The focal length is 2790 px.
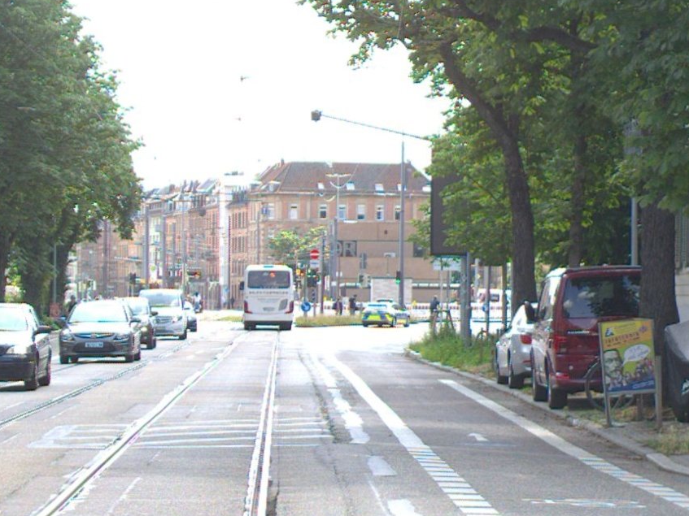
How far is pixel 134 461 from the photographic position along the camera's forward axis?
2566 cm

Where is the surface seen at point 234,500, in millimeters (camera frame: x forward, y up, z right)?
(20747, -1797, -819)

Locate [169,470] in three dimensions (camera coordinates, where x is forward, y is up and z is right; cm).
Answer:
(2416, -183, -152)

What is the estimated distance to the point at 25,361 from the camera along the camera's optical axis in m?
43.9

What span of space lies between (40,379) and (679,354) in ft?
45.5

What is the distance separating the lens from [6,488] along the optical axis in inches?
843

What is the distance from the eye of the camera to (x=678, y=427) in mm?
33206

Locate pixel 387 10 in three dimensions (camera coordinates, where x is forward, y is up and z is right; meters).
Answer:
(49.75, 4.37, 0.76)

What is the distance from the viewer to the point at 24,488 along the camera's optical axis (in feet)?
70.4

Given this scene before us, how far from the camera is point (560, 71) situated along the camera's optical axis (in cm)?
4450

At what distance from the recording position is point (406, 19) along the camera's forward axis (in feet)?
164

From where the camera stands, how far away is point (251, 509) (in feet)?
65.2

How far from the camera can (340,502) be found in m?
20.3
